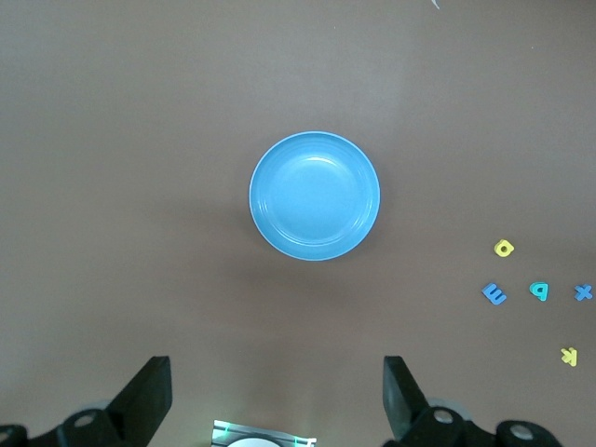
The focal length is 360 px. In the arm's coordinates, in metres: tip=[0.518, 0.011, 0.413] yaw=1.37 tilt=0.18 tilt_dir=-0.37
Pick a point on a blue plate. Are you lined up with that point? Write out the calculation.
Blue plate: at (316, 196)
Where the gripper would land: (301, 197)
Error right in the picture ≈ 0.022 m
Error up in the picture ≈ 0.000 m
Picture right, in the arm's axes = (cos(yaw), sin(yaw)) = (cos(1.37), sin(1.37)) = (0.199, 0.980)
Picture up, in the arm's axes = (-sin(yaw), cos(yaw)) = (-0.980, 0.199)
Move = error right * picture right + error up * picture up = 0.022 * (0.199, 0.980) + 0.000 * (-0.980, 0.199) = (0.004, 0.022) m
Goal = tip + move = (0.518, 0.011) + (0.004, 0.022) = (0.522, 0.033) m
Distance to move = sqrt(0.004^2 + 0.022^2) = 0.022 m
Lined up (within 0.02 m)? 0.022 >= 0.02, so no
